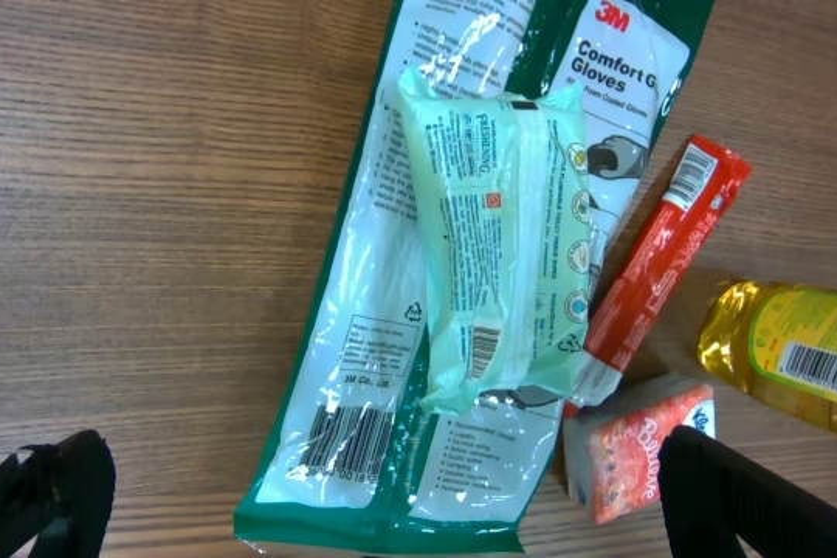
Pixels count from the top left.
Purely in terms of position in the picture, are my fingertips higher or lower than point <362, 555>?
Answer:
higher
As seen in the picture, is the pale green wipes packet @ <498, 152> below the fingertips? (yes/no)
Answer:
no
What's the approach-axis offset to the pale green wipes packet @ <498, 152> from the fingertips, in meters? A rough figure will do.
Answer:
0.11 m
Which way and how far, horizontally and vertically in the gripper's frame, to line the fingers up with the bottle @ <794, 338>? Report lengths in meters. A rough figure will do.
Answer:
right by 0.18 m, down by 0.05 m
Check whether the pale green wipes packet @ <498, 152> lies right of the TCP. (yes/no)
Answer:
yes
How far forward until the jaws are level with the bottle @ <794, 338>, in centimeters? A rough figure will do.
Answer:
12 cm
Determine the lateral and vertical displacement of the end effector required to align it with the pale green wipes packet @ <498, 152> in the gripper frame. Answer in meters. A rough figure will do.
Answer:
right by 0.04 m, up by 0.03 m
